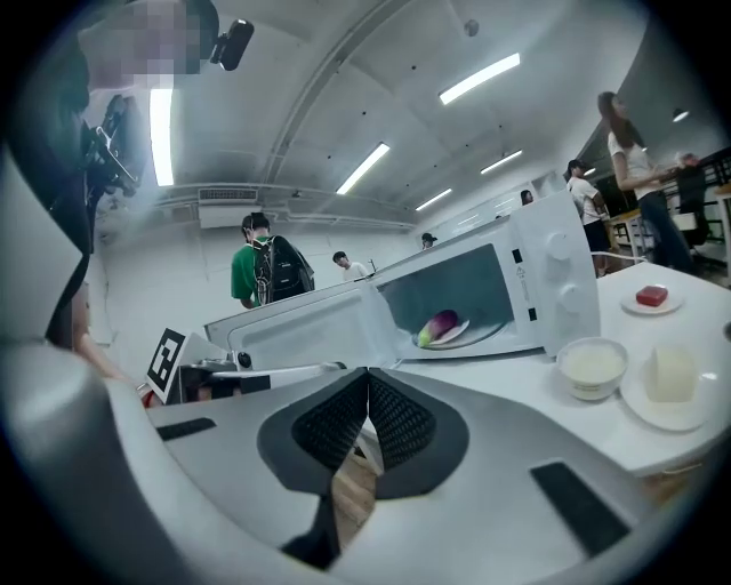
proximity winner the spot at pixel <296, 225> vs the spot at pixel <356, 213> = the spot at pixel <296, 225>
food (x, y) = <439, 328>
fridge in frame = false
